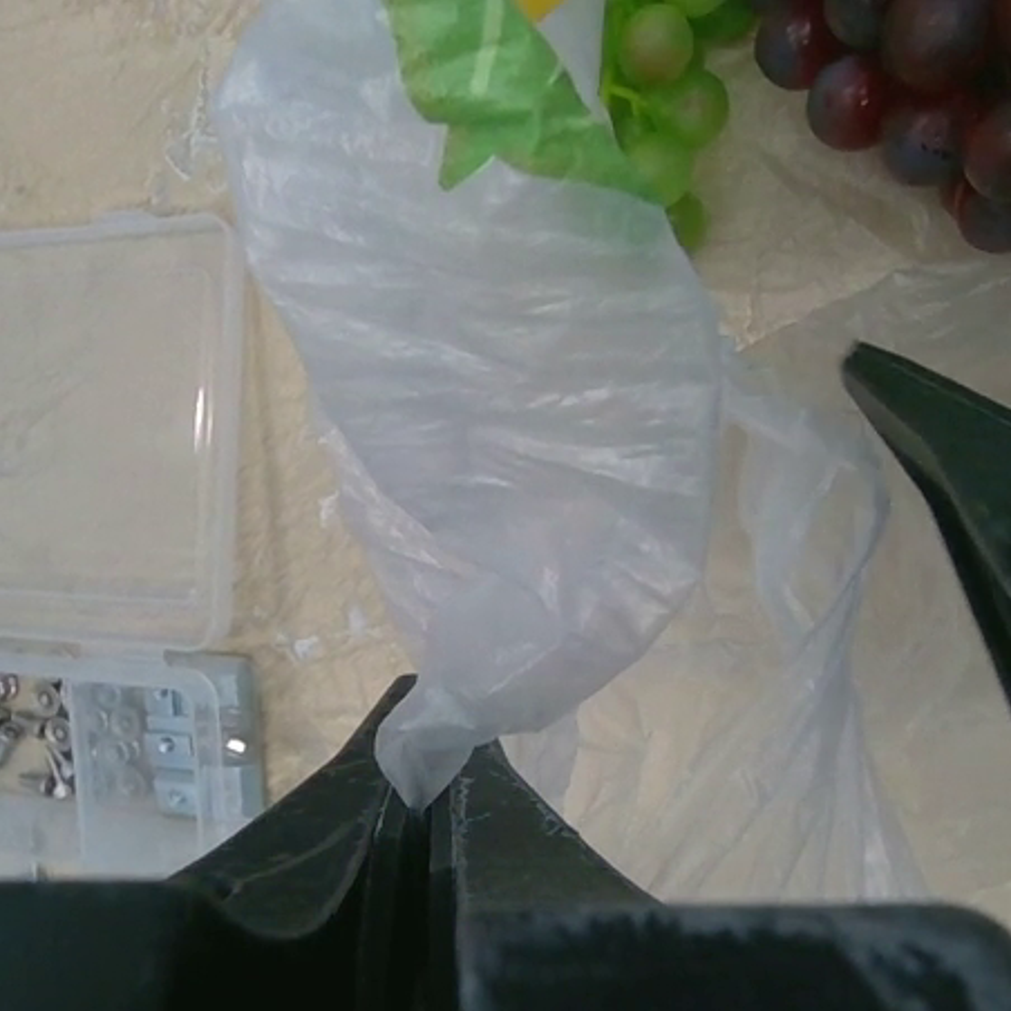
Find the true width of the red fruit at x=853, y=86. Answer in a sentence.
Side to side, the width of the red fruit at x=853, y=86 is about 1.6 centimetres.

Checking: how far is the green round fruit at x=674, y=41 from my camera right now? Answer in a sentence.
The green round fruit at x=674, y=41 sits 22.7 centimetres from the camera.

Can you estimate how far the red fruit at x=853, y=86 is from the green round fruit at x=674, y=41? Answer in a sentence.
Measured in 3D, the distance from the green round fruit at x=674, y=41 to the red fruit at x=853, y=86 is 4.9 centimetres.

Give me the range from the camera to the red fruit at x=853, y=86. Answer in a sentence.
The red fruit at x=853, y=86 has a depth from the camera of 19.9 centimetres.

